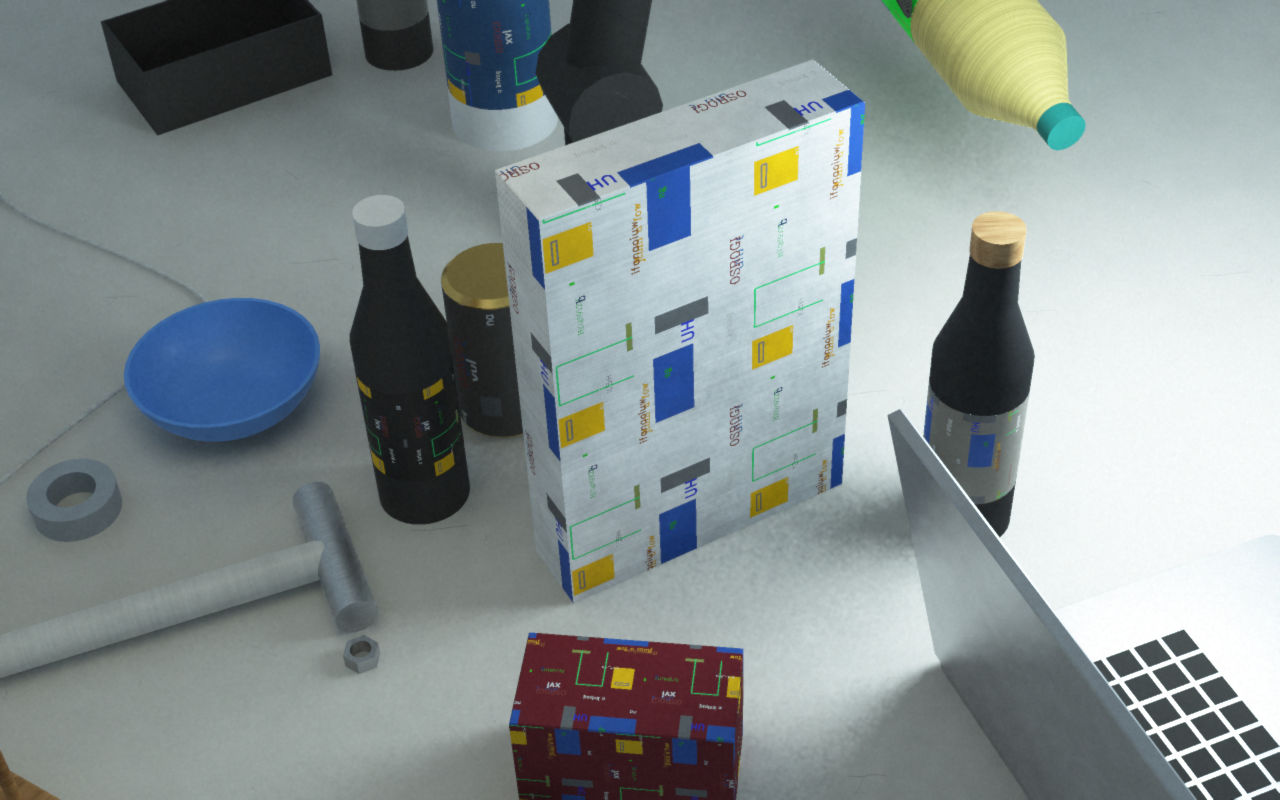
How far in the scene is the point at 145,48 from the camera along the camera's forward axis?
1.567m

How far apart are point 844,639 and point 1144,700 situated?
17.7 cm

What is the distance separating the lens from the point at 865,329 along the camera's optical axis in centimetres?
130.1

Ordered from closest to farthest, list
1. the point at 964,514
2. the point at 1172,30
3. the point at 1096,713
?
the point at 1096,713 → the point at 964,514 → the point at 1172,30

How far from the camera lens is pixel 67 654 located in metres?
1.093

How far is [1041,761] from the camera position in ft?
3.077

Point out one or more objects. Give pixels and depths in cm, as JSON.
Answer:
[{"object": "bottle", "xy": [984, 372], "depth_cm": 104.7}, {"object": "bowl", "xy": [223, 368], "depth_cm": 128.7}]

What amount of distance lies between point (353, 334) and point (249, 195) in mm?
399

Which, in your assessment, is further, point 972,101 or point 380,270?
point 972,101

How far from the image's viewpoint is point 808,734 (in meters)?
1.044

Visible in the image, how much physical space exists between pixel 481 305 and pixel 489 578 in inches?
6.78

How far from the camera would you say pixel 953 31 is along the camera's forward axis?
131.6cm

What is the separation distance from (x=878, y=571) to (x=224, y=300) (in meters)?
0.500

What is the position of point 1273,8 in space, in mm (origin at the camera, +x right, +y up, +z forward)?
(557, 344, 1596)

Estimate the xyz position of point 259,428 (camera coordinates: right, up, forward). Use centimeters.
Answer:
(-25.3, -1.9, 120.8)

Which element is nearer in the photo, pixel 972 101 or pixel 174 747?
pixel 174 747

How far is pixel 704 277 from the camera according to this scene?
100.5cm

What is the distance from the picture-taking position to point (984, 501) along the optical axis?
3.662 feet
